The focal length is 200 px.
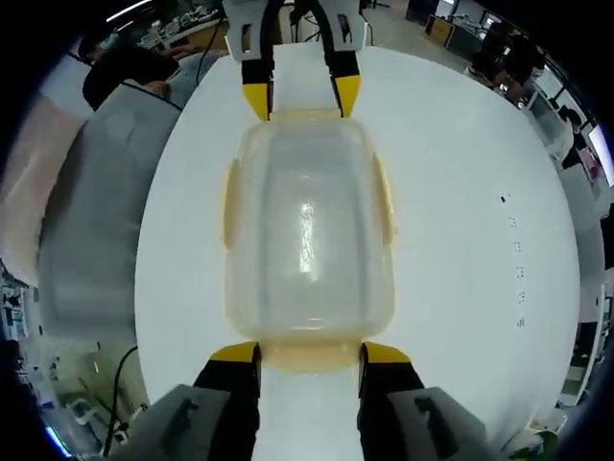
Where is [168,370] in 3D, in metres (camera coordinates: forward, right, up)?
(0.184, -0.188, -0.166)

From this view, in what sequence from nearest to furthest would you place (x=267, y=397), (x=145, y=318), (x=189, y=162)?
(x=267, y=397)
(x=145, y=318)
(x=189, y=162)

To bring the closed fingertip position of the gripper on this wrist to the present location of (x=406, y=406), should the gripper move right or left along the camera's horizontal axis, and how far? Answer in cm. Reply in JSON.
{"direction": "right", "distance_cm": 2.2}

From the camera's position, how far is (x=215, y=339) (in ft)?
0.640

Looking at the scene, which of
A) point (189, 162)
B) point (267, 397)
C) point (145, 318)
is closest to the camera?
point (267, 397)

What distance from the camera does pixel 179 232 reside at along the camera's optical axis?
0.224 meters

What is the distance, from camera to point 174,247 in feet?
0.722

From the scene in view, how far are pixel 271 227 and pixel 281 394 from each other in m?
0.182

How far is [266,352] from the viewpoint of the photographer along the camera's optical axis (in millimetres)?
109

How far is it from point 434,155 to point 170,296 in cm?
41.6

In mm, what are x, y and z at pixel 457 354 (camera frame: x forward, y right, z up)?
(178, 190, -138)

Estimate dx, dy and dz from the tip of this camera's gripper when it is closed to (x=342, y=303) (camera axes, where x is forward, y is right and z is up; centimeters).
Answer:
(3.7, 1.7, 0.7)

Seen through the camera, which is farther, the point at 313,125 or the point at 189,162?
the point at 189,162

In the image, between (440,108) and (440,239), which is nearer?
(440,239)

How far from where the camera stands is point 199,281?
21.0 cm

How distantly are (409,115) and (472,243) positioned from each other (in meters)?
0.228

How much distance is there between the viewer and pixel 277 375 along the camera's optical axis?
0.608 ft

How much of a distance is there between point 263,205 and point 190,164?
6.44 inches

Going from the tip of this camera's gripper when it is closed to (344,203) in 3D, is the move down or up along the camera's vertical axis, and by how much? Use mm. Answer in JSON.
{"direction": "up", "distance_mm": 97}

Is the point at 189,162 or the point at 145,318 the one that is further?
the point at 189,162

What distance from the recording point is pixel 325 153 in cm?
20.5

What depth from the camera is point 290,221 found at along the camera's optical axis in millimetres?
186

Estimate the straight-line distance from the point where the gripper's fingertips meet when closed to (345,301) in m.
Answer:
0.044

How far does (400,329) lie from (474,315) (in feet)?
0.386

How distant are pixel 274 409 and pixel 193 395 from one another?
185 millimetres

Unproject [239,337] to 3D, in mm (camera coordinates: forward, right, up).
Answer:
(196, -75, -99)

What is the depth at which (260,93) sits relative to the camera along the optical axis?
13.3 centimetres
